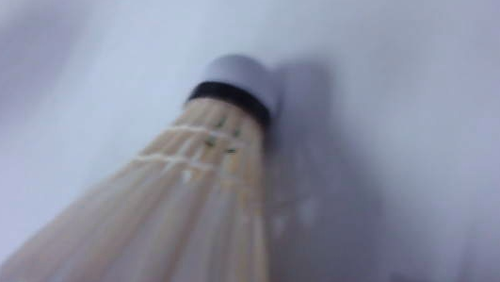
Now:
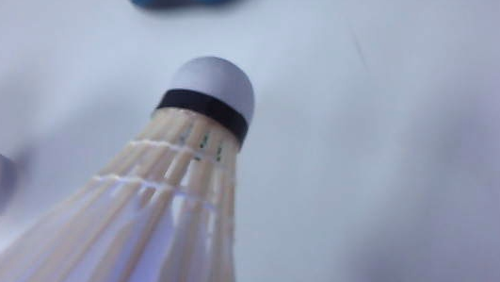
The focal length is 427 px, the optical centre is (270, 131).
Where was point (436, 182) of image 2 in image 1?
[424, 63]
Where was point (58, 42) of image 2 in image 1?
out of view
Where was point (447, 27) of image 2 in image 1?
out of view
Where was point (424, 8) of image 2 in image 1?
out of view
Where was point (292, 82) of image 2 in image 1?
out of view
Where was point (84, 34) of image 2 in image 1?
out of view
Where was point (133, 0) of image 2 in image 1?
out of view
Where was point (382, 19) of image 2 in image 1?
out of view
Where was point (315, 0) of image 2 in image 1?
out of view
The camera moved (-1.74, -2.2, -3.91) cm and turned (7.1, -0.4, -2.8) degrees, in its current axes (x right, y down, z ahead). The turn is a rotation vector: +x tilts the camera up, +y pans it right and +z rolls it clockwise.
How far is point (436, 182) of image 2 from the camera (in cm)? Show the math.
Match in image 1: (424, 63)
Lens distortion: small
With the camera's turn undone = (424, 63) rotated by (-7.1, 0.4, 2.8) degrees = (428, 124)
Disparity in y = 124 − 182 = -58 px
Pixels from centre = 124 − 131 = -7 px
Depth = (focal length × move down − pixels from centre × move ahead) / disparity = (427 × (-2.2) − (-7) × (-3.91)) / (-58) = (-939.4 − 27.37) / (-58) = -966.77 / (-58) = 16.7 cm
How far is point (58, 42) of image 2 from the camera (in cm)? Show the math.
Match in image 1: out of view, so can't triangulate
Depth by eye ≈ 33.5 cm
